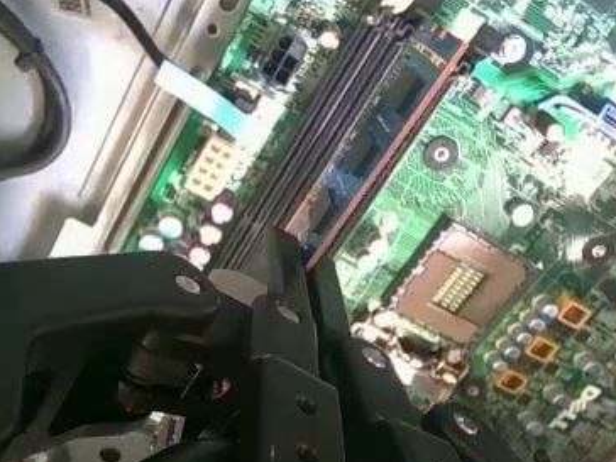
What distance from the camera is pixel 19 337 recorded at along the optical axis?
7.7cm

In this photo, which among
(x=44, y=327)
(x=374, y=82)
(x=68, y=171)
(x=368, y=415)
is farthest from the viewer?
(x=68, y=171)

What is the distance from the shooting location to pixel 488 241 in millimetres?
250

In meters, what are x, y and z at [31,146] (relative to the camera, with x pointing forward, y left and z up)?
(0.233, 0.098, 0.030)

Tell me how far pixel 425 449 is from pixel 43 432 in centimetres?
5.4

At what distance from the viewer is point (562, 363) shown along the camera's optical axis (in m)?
0.28

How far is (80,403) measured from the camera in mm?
98

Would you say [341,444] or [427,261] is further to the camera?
[427,261]

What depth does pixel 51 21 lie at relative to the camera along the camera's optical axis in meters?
0.22

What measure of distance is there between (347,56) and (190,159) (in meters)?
0.06

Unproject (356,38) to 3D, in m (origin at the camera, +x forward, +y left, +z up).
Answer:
(0.210, -0.014, 0.058)

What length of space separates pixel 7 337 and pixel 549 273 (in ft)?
0.73

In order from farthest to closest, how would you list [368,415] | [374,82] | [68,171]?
[68,171] → [374,82] → [368,415]

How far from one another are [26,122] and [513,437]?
23.5 centimetres

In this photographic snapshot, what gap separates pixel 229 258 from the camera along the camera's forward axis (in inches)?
9.29

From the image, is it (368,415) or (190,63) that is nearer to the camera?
(368,415)

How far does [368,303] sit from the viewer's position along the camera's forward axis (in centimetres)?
25.7

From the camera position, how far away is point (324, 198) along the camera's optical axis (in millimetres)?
173

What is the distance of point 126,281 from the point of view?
0.10 metres

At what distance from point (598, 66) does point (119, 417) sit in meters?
0.20

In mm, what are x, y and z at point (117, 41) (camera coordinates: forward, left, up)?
(222, 63, 62)

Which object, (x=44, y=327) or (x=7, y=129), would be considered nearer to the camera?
(x=44, y=327)

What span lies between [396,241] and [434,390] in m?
0.07
